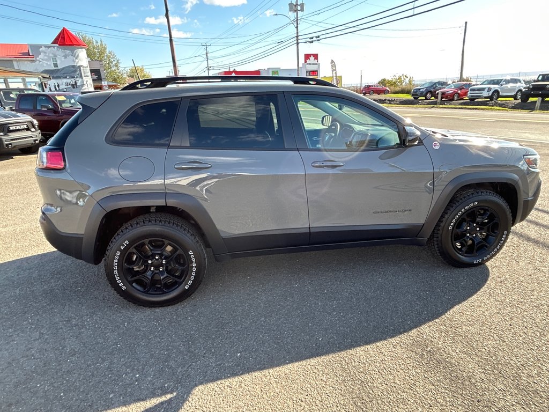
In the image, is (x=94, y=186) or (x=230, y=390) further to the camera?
(x=94, y=186)

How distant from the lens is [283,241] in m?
2.92

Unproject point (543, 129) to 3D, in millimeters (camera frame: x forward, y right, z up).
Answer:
(12180, 9915, 2831)

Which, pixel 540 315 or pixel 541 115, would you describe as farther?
pixel 541 115

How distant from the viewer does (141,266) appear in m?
2.81

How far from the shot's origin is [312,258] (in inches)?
141

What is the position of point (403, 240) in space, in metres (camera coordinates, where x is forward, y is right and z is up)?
(3.11, 1.22, -0.32)

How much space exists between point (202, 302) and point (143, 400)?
3.24 feet

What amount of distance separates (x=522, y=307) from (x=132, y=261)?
3.22m

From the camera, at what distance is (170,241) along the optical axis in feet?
9.00

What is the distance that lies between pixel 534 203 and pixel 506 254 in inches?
23.7

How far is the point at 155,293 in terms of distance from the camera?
2834 millimetres

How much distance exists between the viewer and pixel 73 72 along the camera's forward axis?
41.6m

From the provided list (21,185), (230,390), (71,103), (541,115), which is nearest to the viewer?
(230,390)

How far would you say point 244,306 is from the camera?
2.83 meters

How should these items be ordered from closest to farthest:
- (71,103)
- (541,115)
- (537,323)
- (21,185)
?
(537,323) < (21,185) < (71,103) < (541,115)

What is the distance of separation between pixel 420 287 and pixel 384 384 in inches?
46.7

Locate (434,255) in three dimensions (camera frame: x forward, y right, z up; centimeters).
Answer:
(346, 167, -51)

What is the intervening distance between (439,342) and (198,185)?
213cm

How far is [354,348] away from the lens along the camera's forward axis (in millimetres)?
2340

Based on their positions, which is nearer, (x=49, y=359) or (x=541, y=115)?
(x=49, y=359)

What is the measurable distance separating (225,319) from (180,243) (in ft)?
2.36

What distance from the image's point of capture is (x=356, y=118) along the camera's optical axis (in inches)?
124
